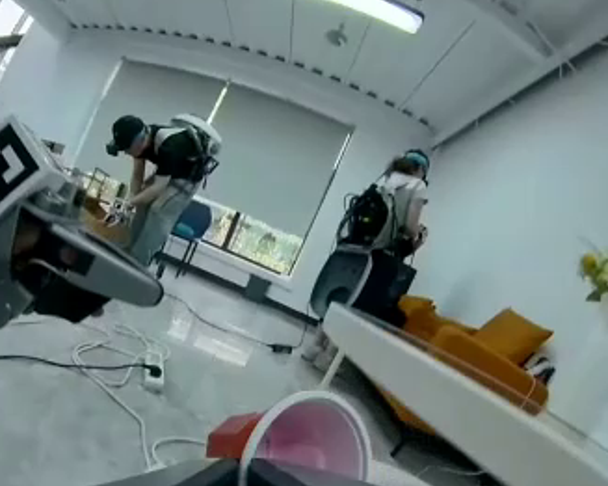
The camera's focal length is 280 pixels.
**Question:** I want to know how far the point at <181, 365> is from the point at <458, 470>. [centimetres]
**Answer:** Around 132.6 cm.

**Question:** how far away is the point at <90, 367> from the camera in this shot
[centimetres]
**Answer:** Roughly 58.1 cm.

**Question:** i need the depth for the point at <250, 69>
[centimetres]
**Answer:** Estimated at 362.5 cm.

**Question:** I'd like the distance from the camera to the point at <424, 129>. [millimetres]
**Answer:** 3693 mm.

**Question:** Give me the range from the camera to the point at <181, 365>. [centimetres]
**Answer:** It's 87.8 cm away.

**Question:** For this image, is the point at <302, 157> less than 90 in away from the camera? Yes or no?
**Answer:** No.

